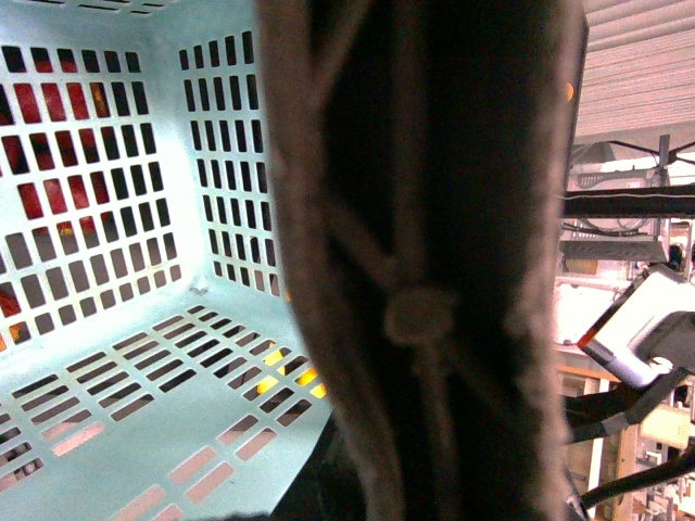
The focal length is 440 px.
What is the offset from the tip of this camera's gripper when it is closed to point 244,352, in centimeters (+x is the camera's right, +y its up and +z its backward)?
(-7.5, -3.4, -17.9)

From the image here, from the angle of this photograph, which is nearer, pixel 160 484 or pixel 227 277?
pixel 160 484

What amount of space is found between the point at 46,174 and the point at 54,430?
14.4cm

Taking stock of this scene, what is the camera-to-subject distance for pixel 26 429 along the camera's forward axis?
0.756 feet

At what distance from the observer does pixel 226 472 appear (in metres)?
0.208

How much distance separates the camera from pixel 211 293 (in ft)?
1.101

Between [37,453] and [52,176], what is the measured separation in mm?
152

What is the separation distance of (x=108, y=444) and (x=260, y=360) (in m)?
0.092

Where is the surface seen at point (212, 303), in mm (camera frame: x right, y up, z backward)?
(-103, -28, -329)

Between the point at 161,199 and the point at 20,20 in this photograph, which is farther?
the point at 161,199

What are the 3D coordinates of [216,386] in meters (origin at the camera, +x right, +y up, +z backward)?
(-0.078, -0.072, -0.258)

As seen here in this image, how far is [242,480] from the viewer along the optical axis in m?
0.204

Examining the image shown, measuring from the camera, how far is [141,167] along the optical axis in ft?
0.957

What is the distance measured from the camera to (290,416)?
238 millimetres

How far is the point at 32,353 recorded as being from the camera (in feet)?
0.862

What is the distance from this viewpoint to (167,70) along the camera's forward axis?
276mm

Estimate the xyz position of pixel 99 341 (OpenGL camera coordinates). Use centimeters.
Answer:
(-16.7, -5.1, -29.0)

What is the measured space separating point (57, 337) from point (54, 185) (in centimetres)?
9.5

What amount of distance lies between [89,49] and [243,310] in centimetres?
18.8

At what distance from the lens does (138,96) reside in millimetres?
276

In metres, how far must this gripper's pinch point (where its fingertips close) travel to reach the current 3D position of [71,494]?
0.188

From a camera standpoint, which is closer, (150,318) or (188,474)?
(188,474)

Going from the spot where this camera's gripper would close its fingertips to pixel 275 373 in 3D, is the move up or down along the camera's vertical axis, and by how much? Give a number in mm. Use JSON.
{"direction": "down", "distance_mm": 45}

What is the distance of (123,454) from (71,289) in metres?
0.117
